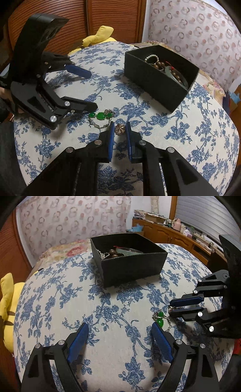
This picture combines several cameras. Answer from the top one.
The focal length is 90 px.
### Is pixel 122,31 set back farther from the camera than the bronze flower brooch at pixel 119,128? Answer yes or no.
Yes

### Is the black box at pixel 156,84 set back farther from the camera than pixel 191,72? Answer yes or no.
No

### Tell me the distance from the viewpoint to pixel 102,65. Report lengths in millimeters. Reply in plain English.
From the lens, pixel 102,65 is about 225 mm away.

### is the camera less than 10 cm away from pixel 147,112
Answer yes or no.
No

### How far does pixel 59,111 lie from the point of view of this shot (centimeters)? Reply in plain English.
The estimated depth of pixel 59,111 from the camera is 8.9 cm.

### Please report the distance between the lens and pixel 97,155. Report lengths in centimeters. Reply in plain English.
The camera is separated from pixel 97,155 by 6.3 cm.

